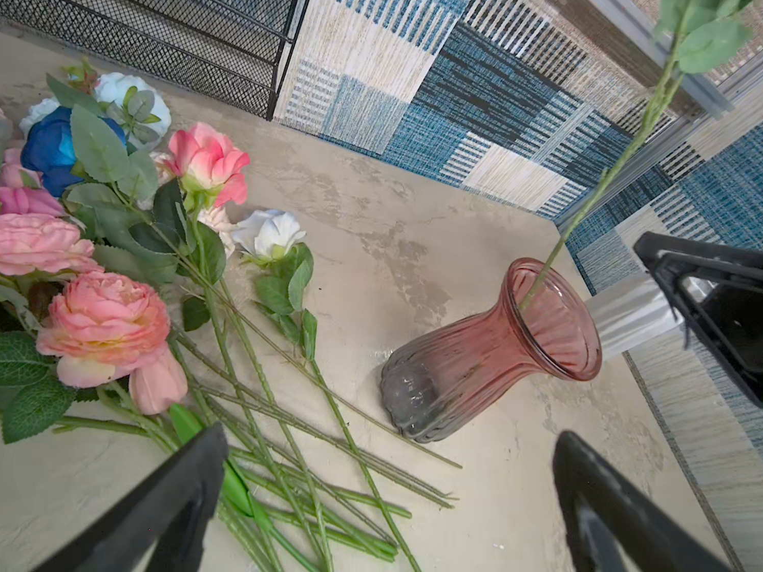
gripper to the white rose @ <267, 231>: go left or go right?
left

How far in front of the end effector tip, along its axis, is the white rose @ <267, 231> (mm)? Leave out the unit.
287

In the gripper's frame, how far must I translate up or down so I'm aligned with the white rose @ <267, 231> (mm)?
down 60

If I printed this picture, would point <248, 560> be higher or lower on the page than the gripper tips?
lower

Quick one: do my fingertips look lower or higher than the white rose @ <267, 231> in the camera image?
lower

